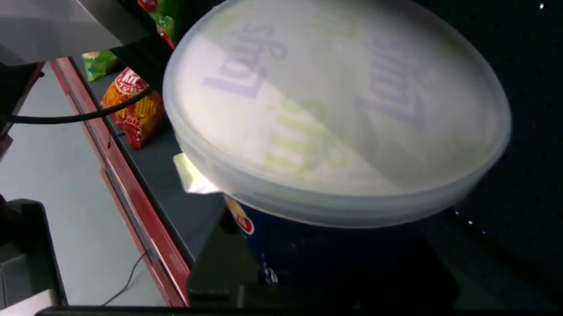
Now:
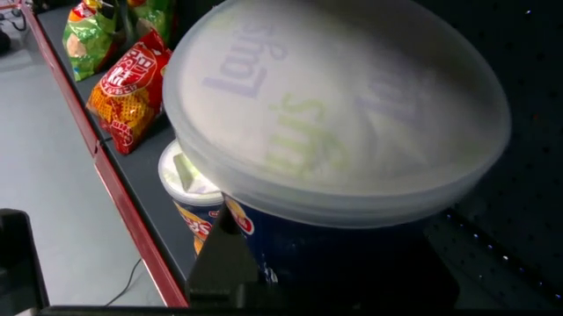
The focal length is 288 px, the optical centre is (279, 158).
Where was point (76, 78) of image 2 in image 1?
[90, 78]
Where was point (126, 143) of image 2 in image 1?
[138, 138]
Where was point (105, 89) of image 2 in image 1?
[120, 87]
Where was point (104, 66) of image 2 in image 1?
[116, 67]
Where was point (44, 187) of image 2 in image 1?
[47, 186]
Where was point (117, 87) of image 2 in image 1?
[131, 85]
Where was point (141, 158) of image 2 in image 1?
[153, 153]
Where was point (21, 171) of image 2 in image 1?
[24, 171]
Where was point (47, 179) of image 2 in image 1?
[50, 179]
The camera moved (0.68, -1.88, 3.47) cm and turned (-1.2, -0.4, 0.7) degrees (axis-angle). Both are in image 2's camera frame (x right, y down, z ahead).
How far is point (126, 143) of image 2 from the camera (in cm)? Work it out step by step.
Same point in image 1: (138, 138)
Lens distortion: small
Corrected for the turn = (138, 138) rotated by (1.2, 0.4, -0.7) degrees = (140, 134)
Shift in x = 140 - 126 = 14 px
Pixels from centre = 140 - 279 = -139 px
Depth = (focal length * move right - pixels from centre * move ahead) / shift = (288 * 0.68 - (-139) * 3.47) / 14 = (195.84 - (-482.33)) / 14 = 678.17 / 14 = 48.4 cm
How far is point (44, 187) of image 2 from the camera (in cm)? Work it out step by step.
Same point in image 1: (47, 186)
Lens distortion: small
Corrected for the turn = (47, 186) rotated by (1.2, 0.4, -0.7) degrees = (51, 183)
Shift in x = 51 - 44 = 7 px, too small to triangulate
Estimated depth: about 149.6 cm
